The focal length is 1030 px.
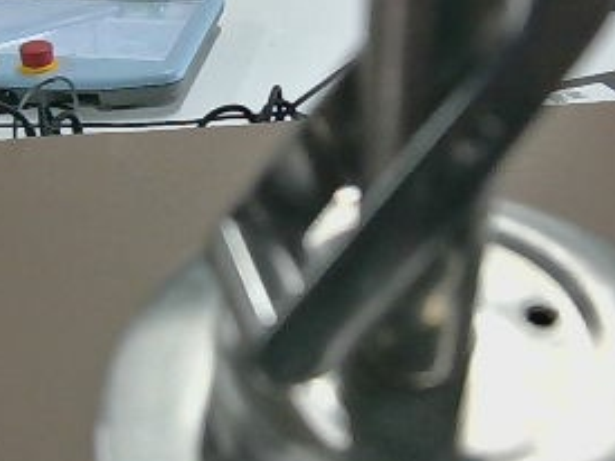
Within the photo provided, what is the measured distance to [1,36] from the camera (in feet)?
3.015

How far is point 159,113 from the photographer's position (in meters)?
0.836

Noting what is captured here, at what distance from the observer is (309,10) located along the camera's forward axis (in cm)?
102.2

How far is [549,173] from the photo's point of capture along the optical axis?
60.4 cm

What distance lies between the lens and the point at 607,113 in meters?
0.667

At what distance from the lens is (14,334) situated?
18.68 inches

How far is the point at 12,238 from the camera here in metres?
0.536

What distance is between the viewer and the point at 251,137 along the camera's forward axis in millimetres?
634
